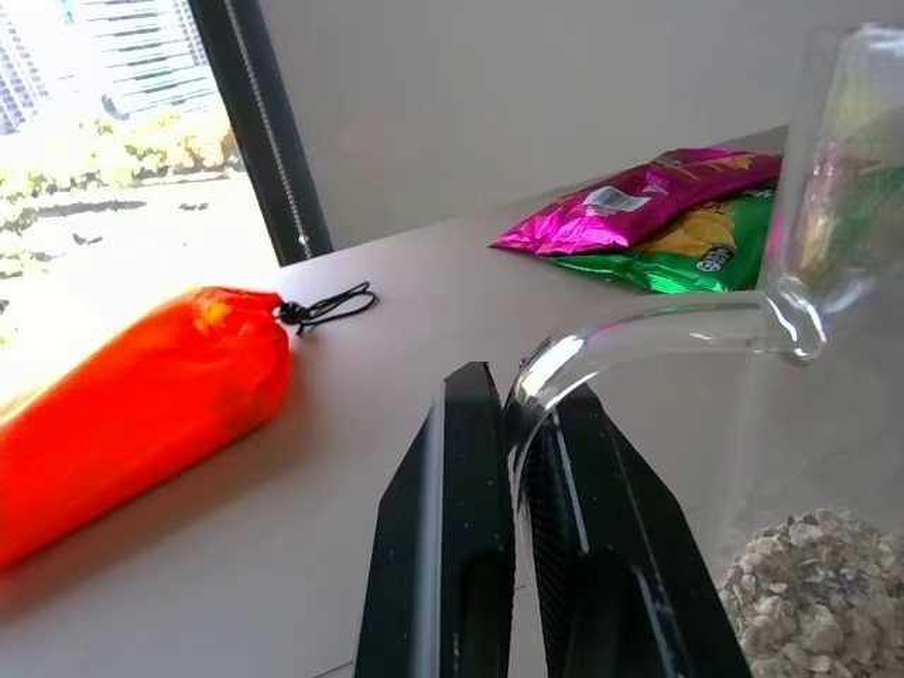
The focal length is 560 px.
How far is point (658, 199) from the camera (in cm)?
36.1
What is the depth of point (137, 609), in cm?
21.2
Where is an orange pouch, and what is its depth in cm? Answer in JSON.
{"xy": [192, 377], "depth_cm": 26.6}
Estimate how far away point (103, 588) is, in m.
0.224
